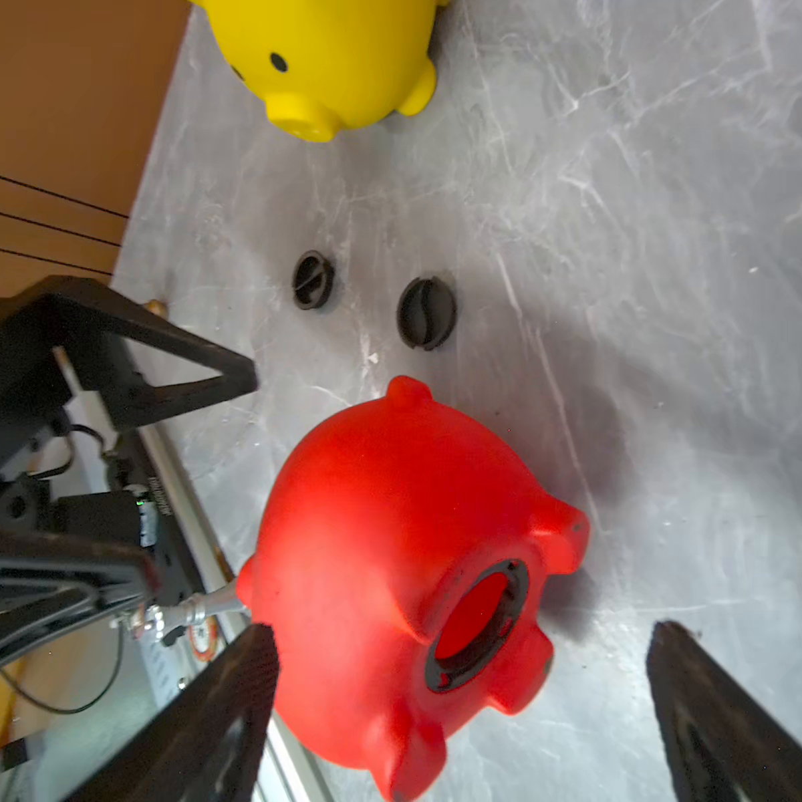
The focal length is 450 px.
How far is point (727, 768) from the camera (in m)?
0.069
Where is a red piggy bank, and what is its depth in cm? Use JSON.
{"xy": [416, 539], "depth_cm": 12.6}
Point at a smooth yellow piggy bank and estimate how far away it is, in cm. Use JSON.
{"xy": [335, 62], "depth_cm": 19.4}
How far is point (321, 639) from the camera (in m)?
0.135
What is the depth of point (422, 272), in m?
0.240
